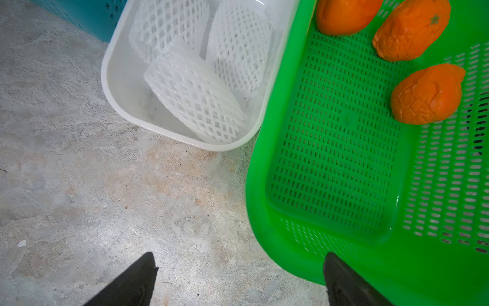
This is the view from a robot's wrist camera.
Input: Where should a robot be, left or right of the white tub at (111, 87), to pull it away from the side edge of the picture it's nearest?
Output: right
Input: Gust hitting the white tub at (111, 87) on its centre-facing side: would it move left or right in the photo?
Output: left
